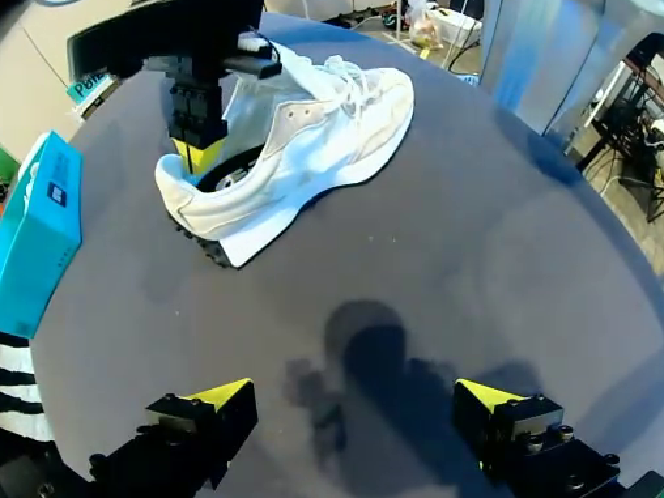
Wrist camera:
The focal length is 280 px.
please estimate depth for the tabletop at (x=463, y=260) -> 23.5 cm.
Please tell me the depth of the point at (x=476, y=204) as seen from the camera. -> 25.4 cm.
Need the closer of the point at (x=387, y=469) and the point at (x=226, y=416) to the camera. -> The point at (x=226, y=416).
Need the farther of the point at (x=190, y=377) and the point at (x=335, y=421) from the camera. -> The point at (x=190, y=377).
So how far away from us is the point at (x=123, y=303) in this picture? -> 27.8 cm.
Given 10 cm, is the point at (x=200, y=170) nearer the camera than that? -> No.
